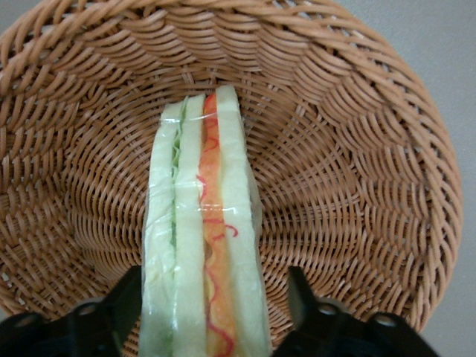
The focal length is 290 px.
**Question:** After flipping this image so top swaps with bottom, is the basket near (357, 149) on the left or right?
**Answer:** right

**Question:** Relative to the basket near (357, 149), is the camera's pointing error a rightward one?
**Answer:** no

